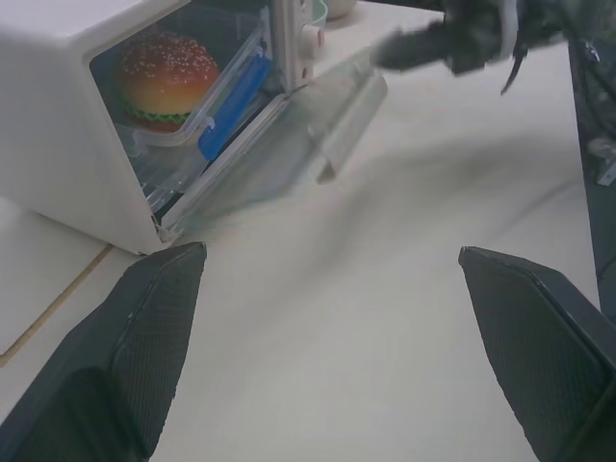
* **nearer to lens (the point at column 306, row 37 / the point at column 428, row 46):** the point at column 428, row 46
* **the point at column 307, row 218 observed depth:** 34.3 cm
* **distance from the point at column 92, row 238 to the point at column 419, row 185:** 30.1 cm
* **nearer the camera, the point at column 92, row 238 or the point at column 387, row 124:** the point at column 92, row 238
